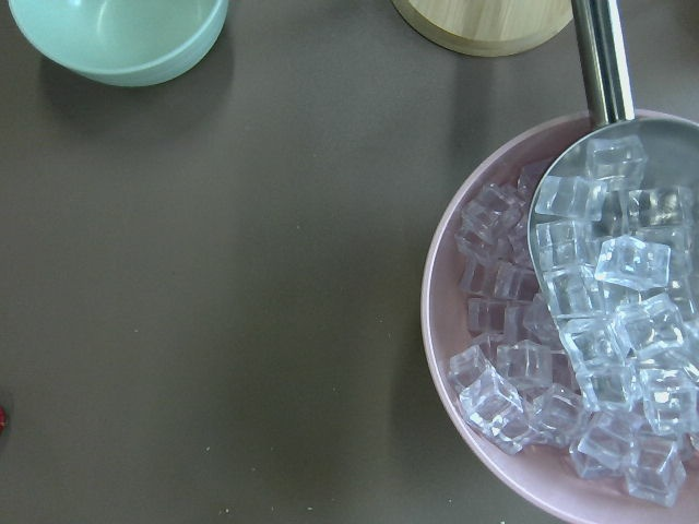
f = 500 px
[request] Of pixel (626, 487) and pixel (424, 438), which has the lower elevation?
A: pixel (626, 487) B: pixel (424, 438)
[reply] B
